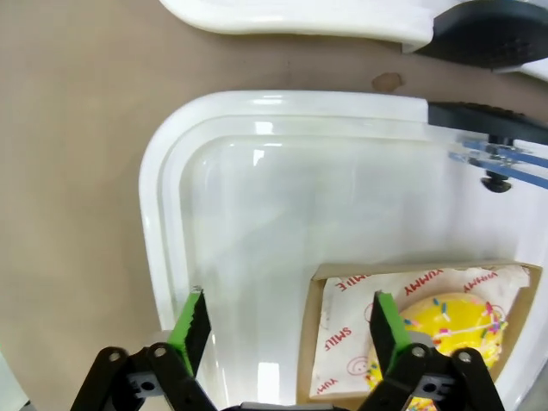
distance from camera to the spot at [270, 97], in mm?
About 123 mm from the camera.

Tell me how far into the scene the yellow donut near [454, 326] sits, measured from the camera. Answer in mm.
138 mm from the camera.

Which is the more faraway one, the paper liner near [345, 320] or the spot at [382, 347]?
Looks like the paper liner near [345, 320].

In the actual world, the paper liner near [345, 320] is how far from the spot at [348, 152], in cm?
That's roughly 9.8 cm.

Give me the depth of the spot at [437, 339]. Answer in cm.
The depth is 13.9 cm.

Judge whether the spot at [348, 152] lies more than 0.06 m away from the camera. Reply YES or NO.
YES

